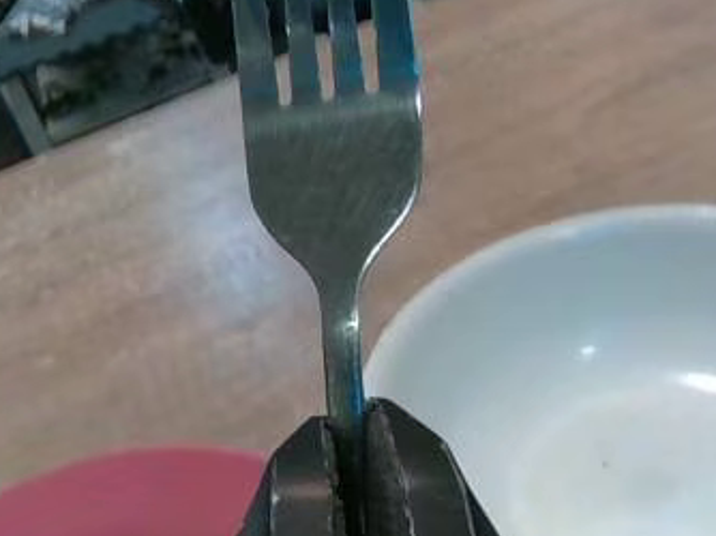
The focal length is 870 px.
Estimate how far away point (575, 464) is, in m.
0.257
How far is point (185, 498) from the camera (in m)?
0.278
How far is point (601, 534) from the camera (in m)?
0.239
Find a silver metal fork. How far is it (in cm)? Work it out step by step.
Pixel: (335, 146)
Endpoints: (247, 149), (420, 134)
Size in the image = √((420 − 247)² + (149 − 134)²) = 174 px
Physical size ≈ 2.4 cm
Depth = focal length × physical size / size in the image = 870 × 2.4 / 174 = 12.0 cm
